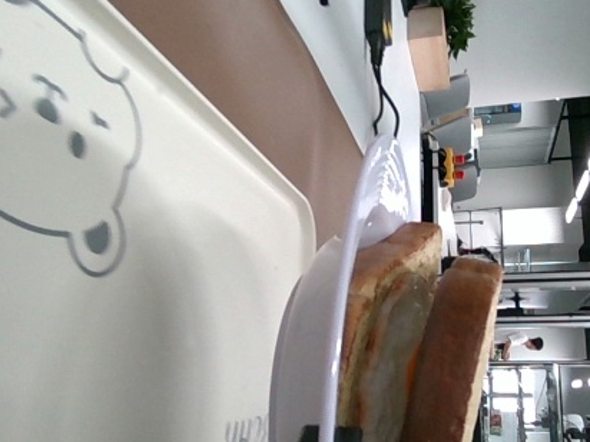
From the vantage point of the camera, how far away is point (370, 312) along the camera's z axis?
0.606ft

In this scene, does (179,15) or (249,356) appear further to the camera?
(249,356)

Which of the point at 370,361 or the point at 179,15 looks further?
the point at 179,15

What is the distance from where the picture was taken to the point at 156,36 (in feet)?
1.006

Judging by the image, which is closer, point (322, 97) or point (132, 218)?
point (132, 218)

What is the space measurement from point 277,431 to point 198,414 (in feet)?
0.474

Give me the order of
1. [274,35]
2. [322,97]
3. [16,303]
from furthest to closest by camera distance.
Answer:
[322,97], [274,35], [16,303]

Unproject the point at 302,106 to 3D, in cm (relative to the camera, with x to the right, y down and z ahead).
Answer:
(0.9, -10.6, 53.3)

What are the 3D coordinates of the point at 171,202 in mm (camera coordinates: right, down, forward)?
(-64, -9, 303)

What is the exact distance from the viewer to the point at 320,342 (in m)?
0.172

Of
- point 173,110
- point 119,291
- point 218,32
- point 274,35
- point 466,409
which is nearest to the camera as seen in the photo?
point 466,409

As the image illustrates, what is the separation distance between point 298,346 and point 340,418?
0.027m

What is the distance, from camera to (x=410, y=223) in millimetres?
258

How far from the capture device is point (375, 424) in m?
0.168

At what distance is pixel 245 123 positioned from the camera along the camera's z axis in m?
0.405

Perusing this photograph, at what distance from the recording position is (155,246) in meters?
0.287

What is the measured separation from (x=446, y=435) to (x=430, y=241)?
98 millimetres

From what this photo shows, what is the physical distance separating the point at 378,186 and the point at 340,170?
0.448m

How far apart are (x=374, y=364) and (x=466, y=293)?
4.1 centimetres

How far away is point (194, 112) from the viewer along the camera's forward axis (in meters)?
0.327

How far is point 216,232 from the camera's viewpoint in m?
0.349

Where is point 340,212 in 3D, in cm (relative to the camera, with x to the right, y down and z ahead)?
(5.3, -0.9, 64.6)

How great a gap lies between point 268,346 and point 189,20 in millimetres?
224
